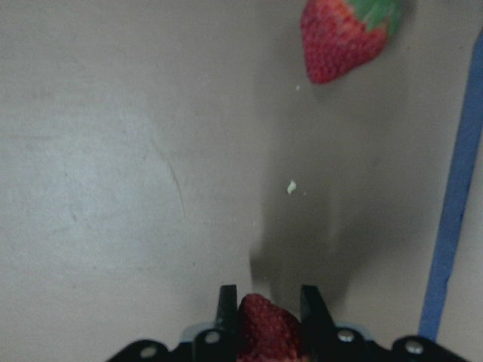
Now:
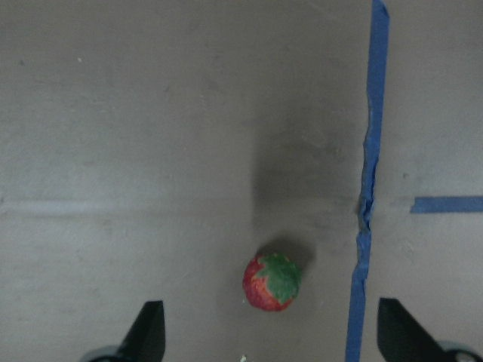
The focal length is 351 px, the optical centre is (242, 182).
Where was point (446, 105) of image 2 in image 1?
out of view
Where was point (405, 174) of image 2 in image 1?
out of view
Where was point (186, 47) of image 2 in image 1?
out of view
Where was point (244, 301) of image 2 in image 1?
[297, 87]
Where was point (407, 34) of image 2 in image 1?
out of view
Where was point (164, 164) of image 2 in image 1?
out of view
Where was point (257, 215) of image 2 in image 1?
out of view
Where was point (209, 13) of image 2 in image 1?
out of view
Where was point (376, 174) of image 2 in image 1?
out of view
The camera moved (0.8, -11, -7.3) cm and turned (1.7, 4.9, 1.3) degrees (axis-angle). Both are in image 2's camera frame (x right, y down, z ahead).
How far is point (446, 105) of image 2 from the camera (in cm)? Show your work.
Match in image 1: out of view, so can't triangulate
Depth: about 19.4 cm
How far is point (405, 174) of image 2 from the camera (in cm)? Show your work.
Match in image 1: out of view, so can't triangulate
Depth: about 20.3 cm
